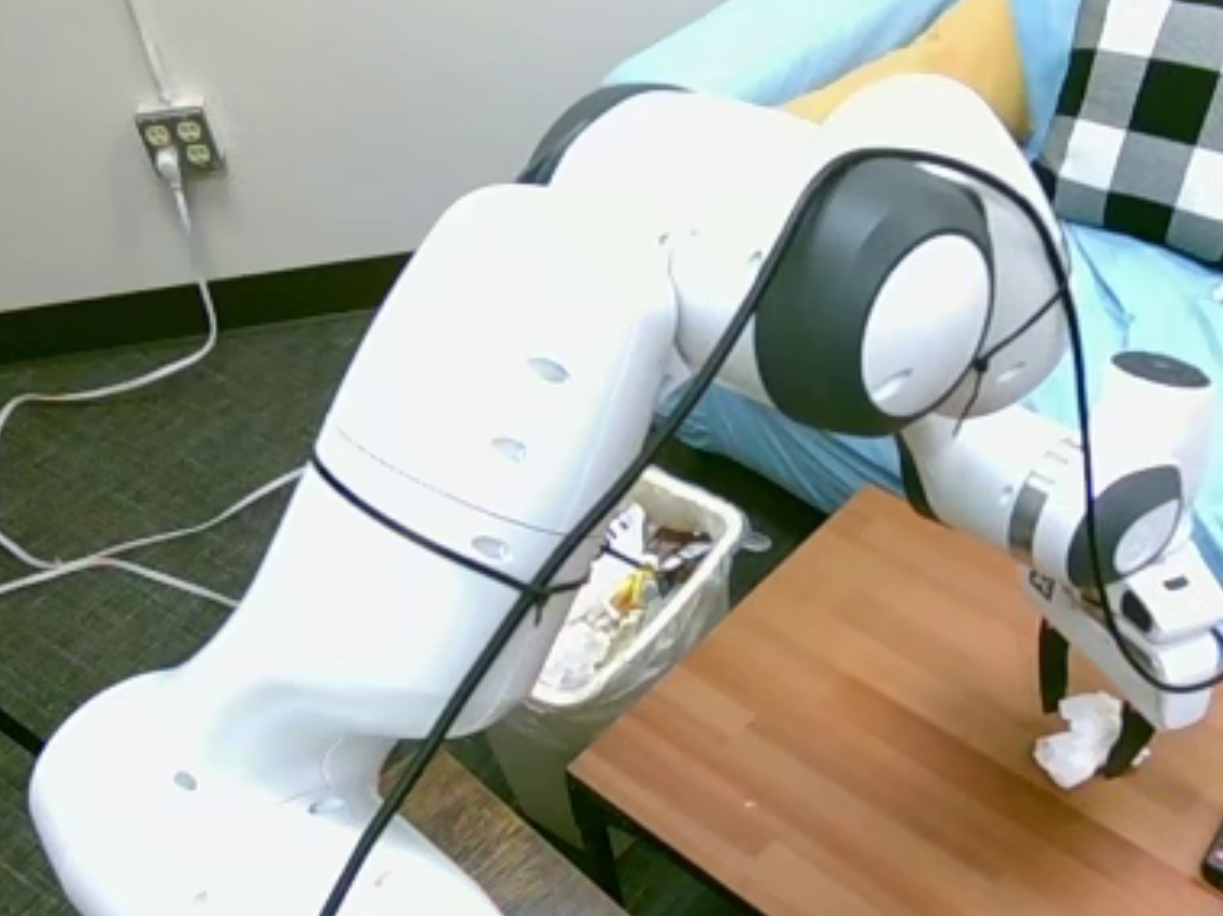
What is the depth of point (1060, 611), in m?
1.01
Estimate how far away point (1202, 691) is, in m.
0.91
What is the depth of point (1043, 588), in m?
1.03
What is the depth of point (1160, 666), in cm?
89.2
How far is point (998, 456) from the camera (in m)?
0.84
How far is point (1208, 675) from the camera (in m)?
0.90
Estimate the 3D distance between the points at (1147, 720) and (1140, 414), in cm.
26.4
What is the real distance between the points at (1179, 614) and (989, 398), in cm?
31.5
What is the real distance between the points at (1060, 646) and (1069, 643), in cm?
0.8
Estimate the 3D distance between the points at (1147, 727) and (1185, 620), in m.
0.13
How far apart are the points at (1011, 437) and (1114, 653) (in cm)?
21.5
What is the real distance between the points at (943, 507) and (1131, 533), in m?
0.13
